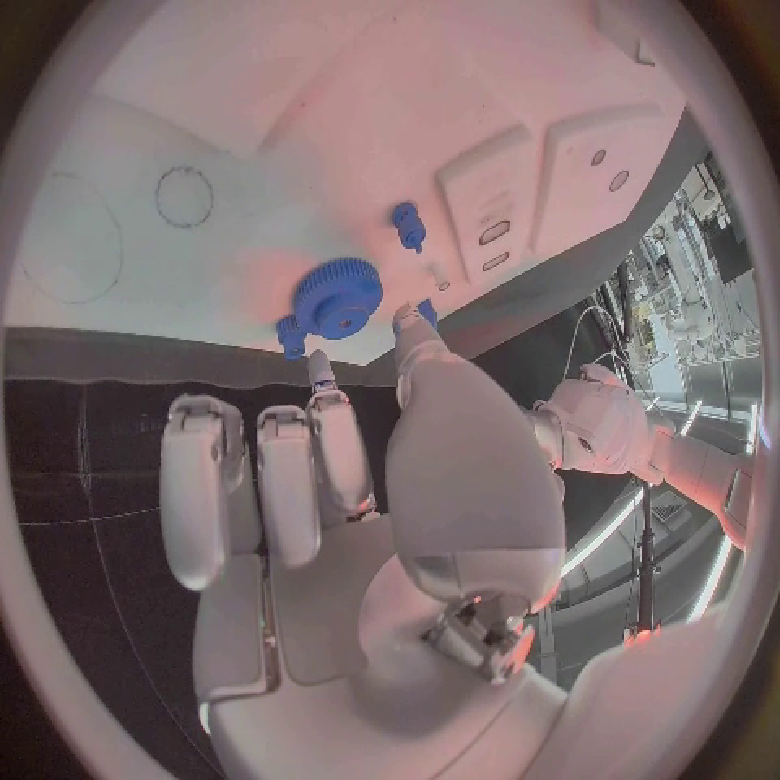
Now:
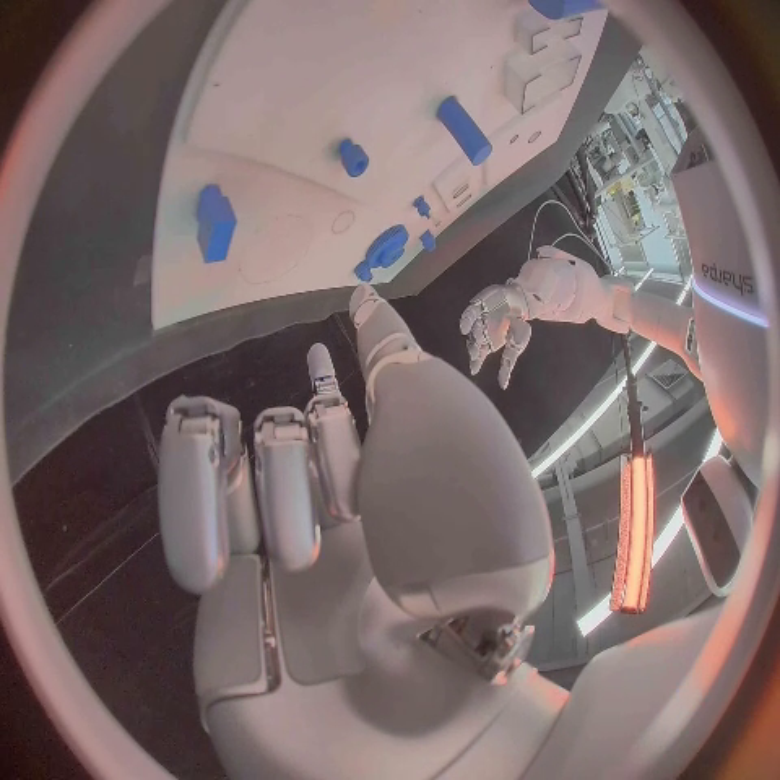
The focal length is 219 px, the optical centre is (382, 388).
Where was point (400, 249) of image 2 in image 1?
[361, 314]
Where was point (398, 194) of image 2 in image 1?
[343, 161]
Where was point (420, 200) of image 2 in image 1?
[406, 211]
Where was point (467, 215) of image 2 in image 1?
[494, 299]
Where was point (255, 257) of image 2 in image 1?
out of view
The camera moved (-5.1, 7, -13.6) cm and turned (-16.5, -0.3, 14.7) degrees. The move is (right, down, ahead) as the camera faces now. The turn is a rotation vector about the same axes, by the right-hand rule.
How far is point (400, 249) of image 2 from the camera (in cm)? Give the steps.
Same point in image 1: (361, 314)
Lens distortion: too large to triangulate
Depth ≈ 25.6 cm
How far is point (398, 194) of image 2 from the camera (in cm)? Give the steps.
Same point in image 1: (343, 161)
Lens distortion: too large to triangulate
Depth ≈ 18.2 cm
